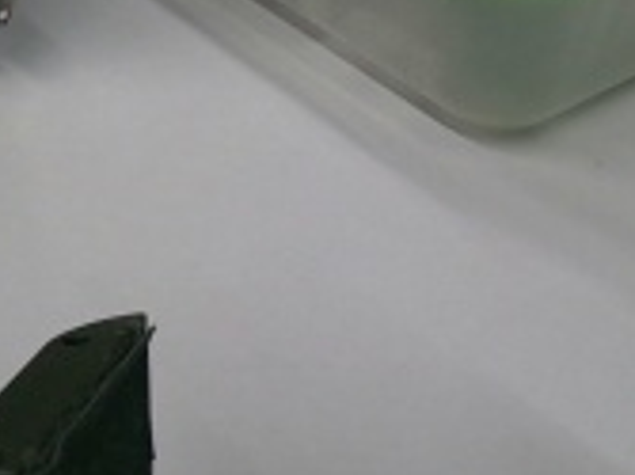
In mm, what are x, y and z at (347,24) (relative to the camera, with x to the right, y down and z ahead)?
(9, -63, 252)

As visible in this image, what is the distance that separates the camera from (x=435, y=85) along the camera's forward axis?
0.233 m

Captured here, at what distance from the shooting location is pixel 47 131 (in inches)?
8.92

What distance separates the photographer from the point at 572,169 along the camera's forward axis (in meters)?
0.227

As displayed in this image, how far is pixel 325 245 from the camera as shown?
0.650 feet

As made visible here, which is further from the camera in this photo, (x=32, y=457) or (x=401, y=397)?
(x=401, y=397)

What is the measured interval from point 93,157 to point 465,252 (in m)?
0.099

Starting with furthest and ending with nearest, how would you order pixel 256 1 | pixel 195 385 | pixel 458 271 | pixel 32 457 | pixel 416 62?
pixel 256 1, pixel 416 62, pixel 458 271, pixel 195 385, pixel 32 457

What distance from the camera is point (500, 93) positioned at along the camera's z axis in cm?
22.5

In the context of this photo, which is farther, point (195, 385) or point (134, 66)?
point (134, 66)

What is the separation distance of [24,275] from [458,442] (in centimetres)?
10.2

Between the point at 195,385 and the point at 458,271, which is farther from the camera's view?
the point at 458,271

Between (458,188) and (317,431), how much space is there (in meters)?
0.087

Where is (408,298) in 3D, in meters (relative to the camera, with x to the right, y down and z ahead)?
(0.021, 0.014, 0.186)

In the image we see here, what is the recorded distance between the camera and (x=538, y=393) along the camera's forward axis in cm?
16.7

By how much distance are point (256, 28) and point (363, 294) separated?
0.403ft

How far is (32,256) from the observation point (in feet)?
0.622

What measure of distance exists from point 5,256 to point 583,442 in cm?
13.2

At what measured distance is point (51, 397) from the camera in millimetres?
76

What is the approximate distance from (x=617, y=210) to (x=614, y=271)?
0.024 metres

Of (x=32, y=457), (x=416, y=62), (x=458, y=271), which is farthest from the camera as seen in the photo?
(x=416, y=62)

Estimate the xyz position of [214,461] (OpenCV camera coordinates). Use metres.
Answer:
(-0.019, 0.042, 0.151)

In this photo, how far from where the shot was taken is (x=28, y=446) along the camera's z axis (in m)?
0.067
